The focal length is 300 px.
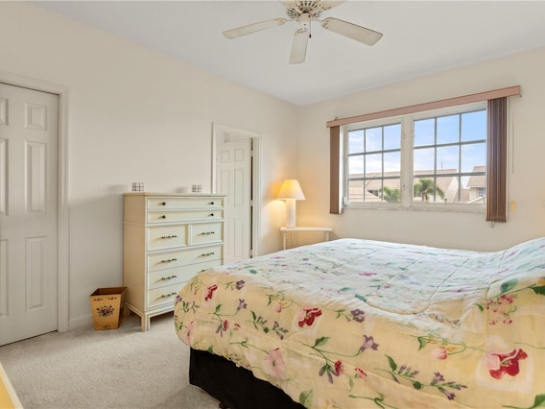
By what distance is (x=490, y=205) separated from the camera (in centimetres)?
306

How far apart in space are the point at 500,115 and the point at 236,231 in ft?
11.0

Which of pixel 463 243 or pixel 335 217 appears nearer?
pixel 463 243

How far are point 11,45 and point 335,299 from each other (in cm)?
283

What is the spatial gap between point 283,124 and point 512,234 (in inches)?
121

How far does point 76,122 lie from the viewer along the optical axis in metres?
2.46

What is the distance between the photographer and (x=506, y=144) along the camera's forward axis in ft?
9.83

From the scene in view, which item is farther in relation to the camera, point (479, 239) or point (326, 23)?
point (479, 239)

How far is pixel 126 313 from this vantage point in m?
2.75

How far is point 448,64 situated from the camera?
3225mm

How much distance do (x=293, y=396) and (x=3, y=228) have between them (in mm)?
2394

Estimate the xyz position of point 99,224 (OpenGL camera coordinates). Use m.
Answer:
(-1.54, -0.17, -2.62)

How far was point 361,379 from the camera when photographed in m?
0.96

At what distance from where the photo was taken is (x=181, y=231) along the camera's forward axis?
2.71m

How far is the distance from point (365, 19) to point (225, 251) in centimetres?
323

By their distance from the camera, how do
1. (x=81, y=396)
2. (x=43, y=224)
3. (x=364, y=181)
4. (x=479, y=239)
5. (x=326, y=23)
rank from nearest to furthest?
(x=81, y=396) < (x=326, y=23) < (x=43, y=224) < (x=479, y=239) < (x=364, y=181)

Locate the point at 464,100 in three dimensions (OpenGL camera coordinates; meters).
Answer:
(2.04, 1.11, -3.17)

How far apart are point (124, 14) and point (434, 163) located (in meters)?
3.47

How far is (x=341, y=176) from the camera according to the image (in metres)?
4.14

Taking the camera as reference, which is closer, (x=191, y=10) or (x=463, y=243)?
(x=191, y=10)

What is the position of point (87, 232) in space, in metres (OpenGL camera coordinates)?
(-1.60, -0.24, -2.55)

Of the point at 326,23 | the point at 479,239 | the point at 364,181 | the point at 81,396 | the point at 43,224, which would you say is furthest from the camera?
the point at 364,181

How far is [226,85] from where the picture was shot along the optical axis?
366 centimetres
